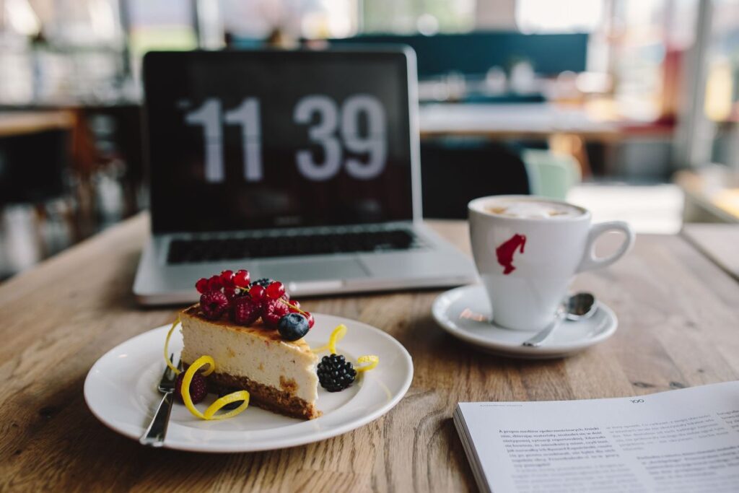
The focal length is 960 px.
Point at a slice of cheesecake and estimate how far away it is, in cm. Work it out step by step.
Pixel: (253, 364)
Opposite edges: (180, 319), (317, 398)
Size in pixels = √((317 - 180)² + (398 - 319)²) = 158 px
Real size ≈ 10.7 cm
Depth = focal length × real size / size in pixels = 960 × 10.7 / 158 = 65.0 cm
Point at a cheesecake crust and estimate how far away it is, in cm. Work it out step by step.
Pixel: (265, 396)
Opposite edges: (206, 377), (319, 415)
Size in pixels = √((319 - 206)² + (415 - 377)²) = 119 px
Real size ≈ 8.0 cm
Depth = focal length × real size / size in pixels = 960 × 8.0 / 119 = 64.5 cm
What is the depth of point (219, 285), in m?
0.690
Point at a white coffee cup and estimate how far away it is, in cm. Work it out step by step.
Pixel: (534, 254)
Opposite edges: (480, 275), (623, 221)
Size in pixels = √((623 - 480)² + (275 - 221)²) = 153 px
Real size ≈ 11.8 cm
Depth = focal length × real size / size in pixels = 960 × 11.8 / 153 = 74.0 cm
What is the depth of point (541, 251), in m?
0.722
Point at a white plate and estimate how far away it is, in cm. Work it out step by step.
Pixel: (252, 426)
Opposite edges: (86, 400), (408, 387)
Size in pixels = √((408 - 86)² + (400 - 387)²) = 322 px
Real size ≈ 20.7 cm
Depth = focal length × real size / size in pixels = 960 × 20.7 / 322 = 61.7 cm
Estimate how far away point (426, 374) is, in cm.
69.1
